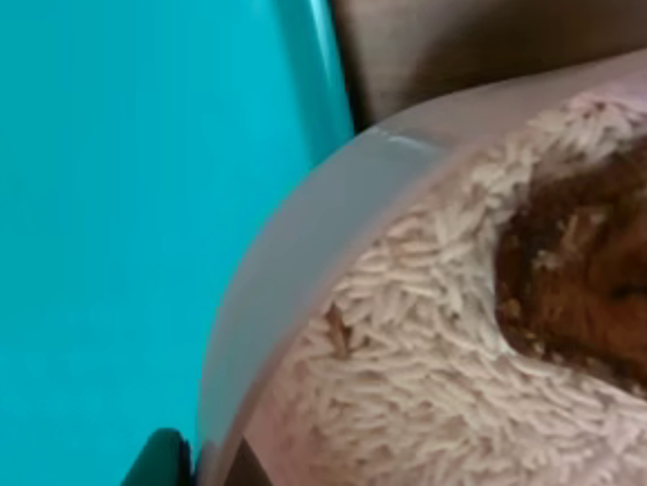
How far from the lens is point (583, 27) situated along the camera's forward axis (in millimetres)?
184

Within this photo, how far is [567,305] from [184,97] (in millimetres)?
116

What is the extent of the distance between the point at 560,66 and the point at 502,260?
66 mm

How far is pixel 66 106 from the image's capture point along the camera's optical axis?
0.703 feet

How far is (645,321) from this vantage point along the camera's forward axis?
148 mm

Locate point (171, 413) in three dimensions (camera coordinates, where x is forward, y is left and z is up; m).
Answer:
(0.255, 0.054, -0.060)

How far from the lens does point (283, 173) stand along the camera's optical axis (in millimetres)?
210

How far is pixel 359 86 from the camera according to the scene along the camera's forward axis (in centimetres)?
19.8

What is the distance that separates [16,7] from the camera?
0.668 feet

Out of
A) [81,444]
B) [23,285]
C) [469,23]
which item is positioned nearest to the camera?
[469,23]

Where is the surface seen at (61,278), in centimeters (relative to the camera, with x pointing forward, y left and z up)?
(24.1, 9.0, -1.3)

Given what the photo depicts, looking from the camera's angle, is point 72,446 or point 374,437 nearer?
point 374,437

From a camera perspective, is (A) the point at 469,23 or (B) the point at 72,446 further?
(B) the point at 72,446

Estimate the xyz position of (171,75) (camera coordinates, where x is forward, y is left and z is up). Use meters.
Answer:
(0.205, 0.044, 0.049)

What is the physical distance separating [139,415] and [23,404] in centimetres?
5.0

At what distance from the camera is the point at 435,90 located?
196 millimetres

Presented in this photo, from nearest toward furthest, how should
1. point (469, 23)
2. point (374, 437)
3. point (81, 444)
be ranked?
1. point (374, 437)
2. point (469, 23)
3. point (81, 444)

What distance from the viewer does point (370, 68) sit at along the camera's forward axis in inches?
7.70

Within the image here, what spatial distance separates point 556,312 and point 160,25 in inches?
4.99

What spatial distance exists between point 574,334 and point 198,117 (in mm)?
115

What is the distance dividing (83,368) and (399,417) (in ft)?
0.492

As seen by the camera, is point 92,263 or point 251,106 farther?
point 92,263

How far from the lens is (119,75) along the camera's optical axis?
0.207m
